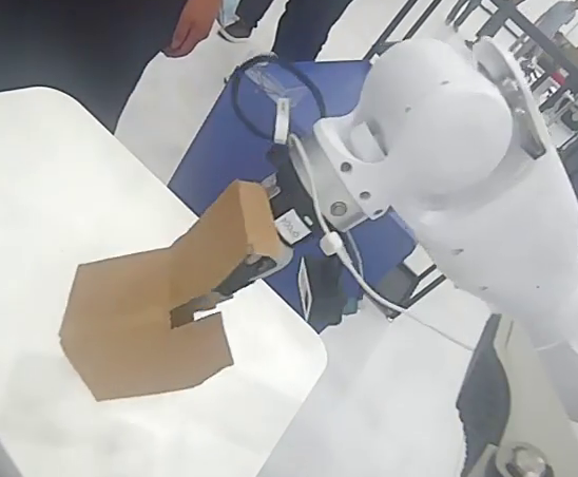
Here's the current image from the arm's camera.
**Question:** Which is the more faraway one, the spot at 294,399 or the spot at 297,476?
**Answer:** The spot at 297,476 sits farther back.

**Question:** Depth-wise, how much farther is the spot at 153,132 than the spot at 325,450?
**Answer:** 0.47 m more distance.

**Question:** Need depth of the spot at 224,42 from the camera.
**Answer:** About 2.95 m from the camera.

